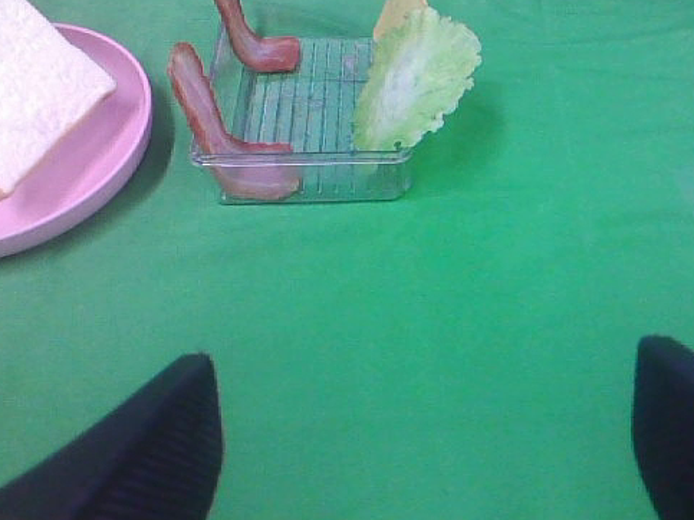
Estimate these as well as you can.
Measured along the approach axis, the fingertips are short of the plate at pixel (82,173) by 34.1 cm.
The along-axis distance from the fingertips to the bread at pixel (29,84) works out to 37.0 cm.
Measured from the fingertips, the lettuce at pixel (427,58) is 35.4 cm away.
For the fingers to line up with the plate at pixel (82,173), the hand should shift 20.5 cm left.
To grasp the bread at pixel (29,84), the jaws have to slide left.
